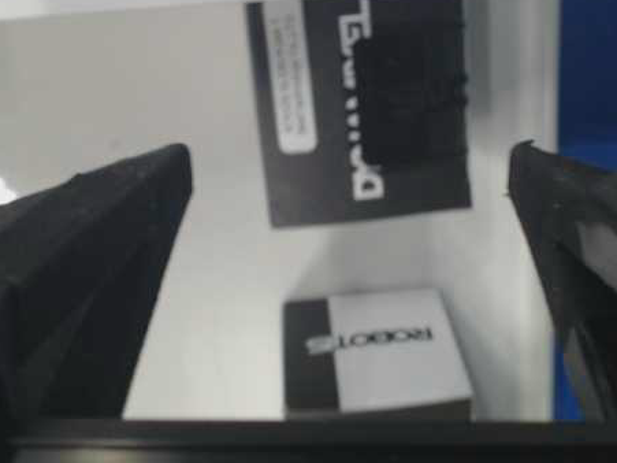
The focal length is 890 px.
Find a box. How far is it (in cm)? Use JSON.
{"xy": [376, 356], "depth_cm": 24.0}
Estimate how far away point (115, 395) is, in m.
0.122
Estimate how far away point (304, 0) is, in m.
0.184
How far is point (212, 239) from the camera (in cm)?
26.0
